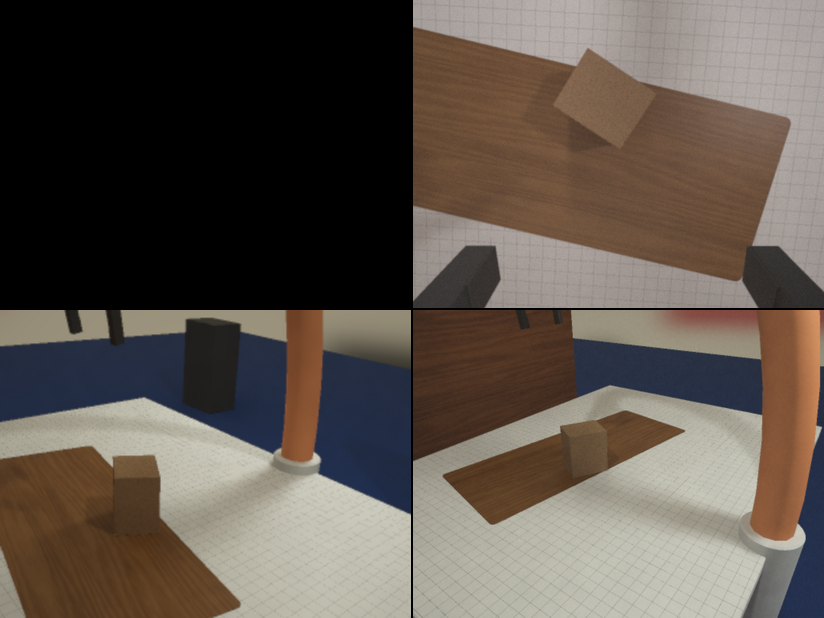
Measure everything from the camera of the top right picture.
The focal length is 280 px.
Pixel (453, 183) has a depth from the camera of 357 mm.
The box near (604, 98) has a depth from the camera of 259 mm.
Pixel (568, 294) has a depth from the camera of 376 mm.
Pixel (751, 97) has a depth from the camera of 350 mm.
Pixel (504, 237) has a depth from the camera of 367 mm.
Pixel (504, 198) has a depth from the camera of 360 mm.
